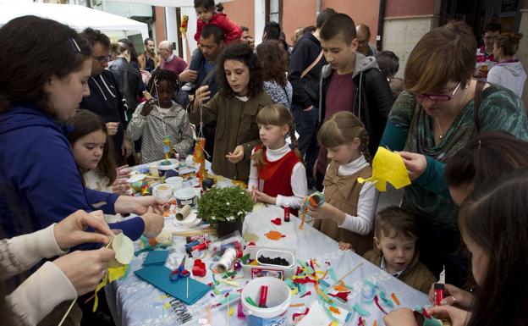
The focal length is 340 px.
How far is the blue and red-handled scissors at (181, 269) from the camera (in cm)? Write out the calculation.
Edge pixels: (186, 256), (169, 277)
Physical span across the line of sight ~ 11.2 cm
Span in pixels = sqrt((186 - 169)**2 + (277 - 256)**2) = 27 px
Distance from the camera = focal length * physical span / span in pixels = 340 * 11.2 / 27 = 141.0 cm
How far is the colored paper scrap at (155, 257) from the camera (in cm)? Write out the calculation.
Edge pixels: (144, 258), (168, 257)
Physical span across the line of sight ~ 10.7 cm
Span in pixels = sqrt((168 - 144)**2 + (258 - 257)**2) = 24 px
Distance from the camera = focal length * physical span / span in pixels = 340 * 10.7 / 24 = 151.6 cm
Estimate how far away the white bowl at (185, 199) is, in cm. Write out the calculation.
Edge pixels: (173, 195), (198, 195)
Physical span across the line of sight ~ 14.8 cm
Span in pixels = 198 - 173 = 25 px
Distance from the camera = focal length * physical span / span in pixels = 340 * 14.8 / 25 = 201.3 cm
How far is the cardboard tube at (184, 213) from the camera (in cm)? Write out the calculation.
Edge pixels: (176, 219), (190, 206)
Physical span across the line of sight ~ 10.5 cm
Span in pixels = sqrt((190 - 176)**2 + (219 - 206)**2) = 19 px
Distance from the camera = focal length * physical span / span in pixels = 340 * 10.5 / 19 = 187.9 cm
